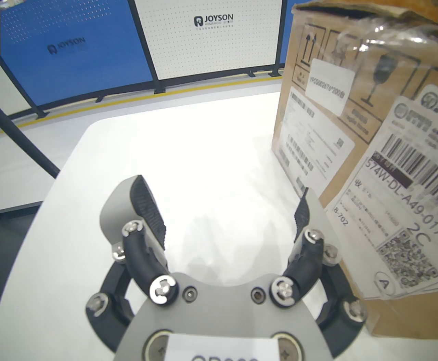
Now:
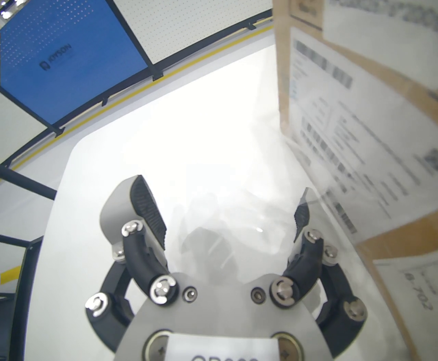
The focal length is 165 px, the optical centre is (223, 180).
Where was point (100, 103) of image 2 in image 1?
[95, 99]
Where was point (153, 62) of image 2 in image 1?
[159, 78]
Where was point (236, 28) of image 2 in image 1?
[239, 72]
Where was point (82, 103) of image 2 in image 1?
[77, 94]
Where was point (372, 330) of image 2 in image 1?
hidden
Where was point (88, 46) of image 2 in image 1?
[102, 46]
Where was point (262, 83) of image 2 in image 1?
[261, 115]
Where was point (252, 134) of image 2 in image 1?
[251, 145]
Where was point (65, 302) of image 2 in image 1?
[73, 241]
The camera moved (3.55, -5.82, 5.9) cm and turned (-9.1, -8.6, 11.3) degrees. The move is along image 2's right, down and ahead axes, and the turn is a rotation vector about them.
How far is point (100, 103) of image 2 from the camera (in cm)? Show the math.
In image 1: (95, 99)
Lens distortion: too large to triangulate
Depth ≈ 189.3 cm
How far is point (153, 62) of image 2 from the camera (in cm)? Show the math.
In image 1: (159, 78)
Lens distortion: too large to triangulate
Depth ≈ 172.3 cm
